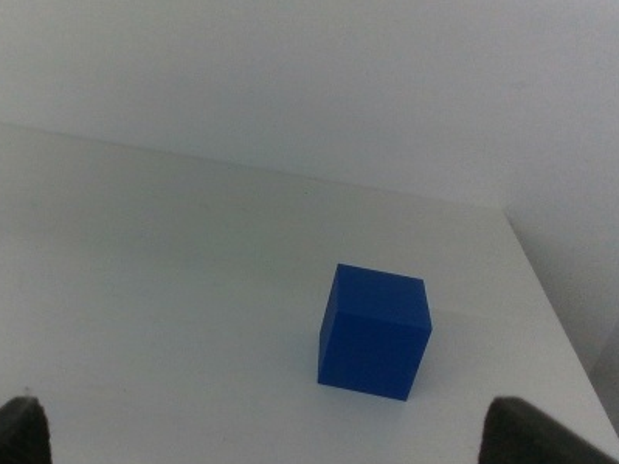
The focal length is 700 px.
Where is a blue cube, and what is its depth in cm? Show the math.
Pixel: (371, 329)
Opposite edges: (363, 391), (388, 273)
Apparent size = √((388 - 363)² + (391 - 273)²) = 121 px
Actual size ≈ 6.7 cm
Distance from the camera = focal length · actual size / apparent size = 700 · 6.7 / 121 = 38.8 cm
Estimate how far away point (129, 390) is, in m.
0.360
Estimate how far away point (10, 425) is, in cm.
10.3
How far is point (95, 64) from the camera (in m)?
0.598
